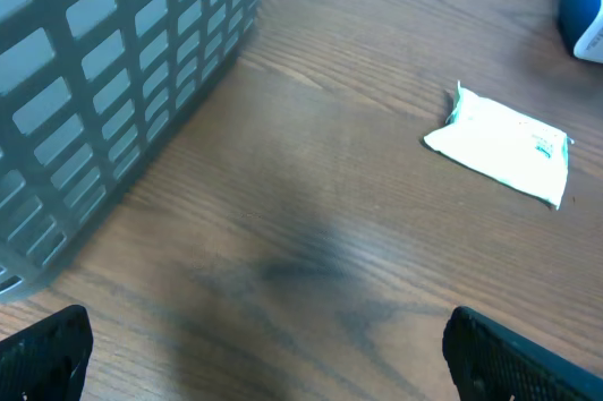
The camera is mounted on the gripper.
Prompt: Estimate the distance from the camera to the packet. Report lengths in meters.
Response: From where the picture was taken, the packet is about 0.326 meters away.

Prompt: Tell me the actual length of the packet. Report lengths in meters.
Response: Measured end to end, the packet is approximately 0.116 meters.

